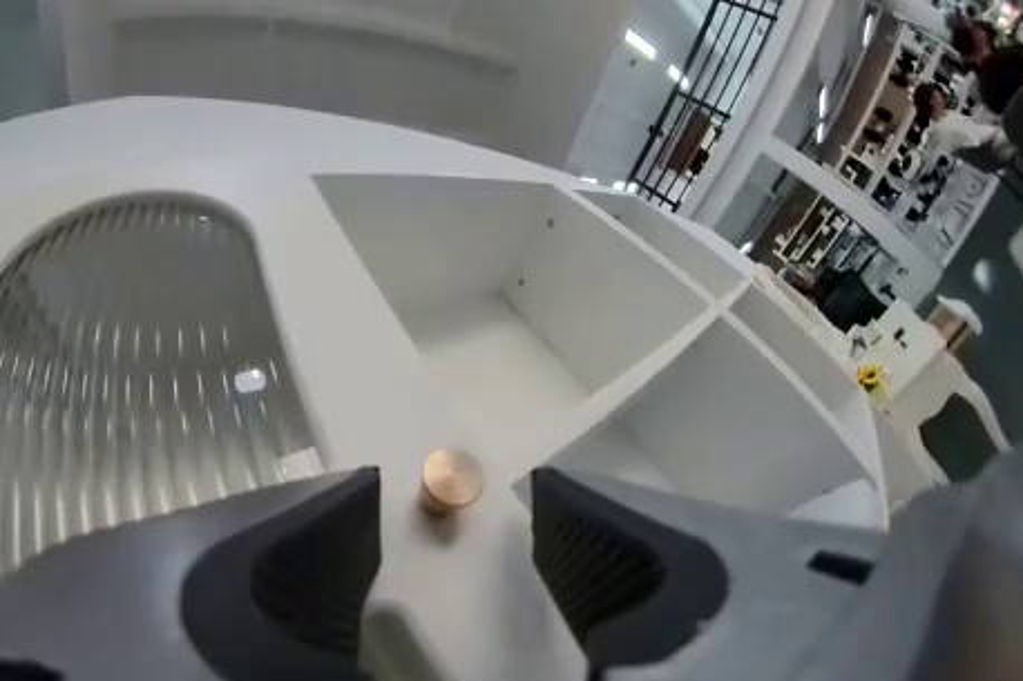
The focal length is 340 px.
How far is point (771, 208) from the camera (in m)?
4.85
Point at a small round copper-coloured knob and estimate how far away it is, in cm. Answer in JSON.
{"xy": [452, 483], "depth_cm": 10.0}
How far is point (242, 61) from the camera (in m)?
2.93
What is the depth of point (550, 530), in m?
0.08
